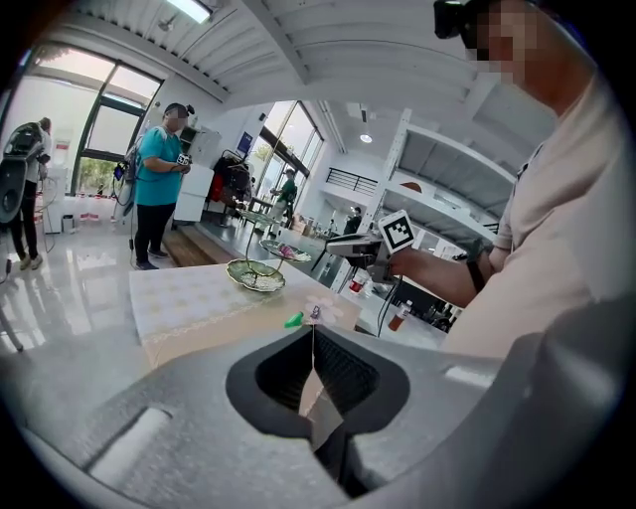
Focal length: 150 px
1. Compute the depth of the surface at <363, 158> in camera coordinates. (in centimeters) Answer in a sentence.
The surface at <363, 158> has a depth from the camera of 599.1 cm.
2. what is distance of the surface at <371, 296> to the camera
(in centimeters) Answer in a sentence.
The surface at <371, 296> is at a depth of 125.8 cm.
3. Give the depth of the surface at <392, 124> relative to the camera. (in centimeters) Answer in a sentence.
The camera sees the surface at <392, 124> at a depth of 376.0 cm.
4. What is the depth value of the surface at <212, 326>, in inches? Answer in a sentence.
Along the camera's viewing axis, the surface at <212, 326> is 12.5 in out.
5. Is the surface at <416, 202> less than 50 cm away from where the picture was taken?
no
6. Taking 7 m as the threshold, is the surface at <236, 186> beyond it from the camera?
no
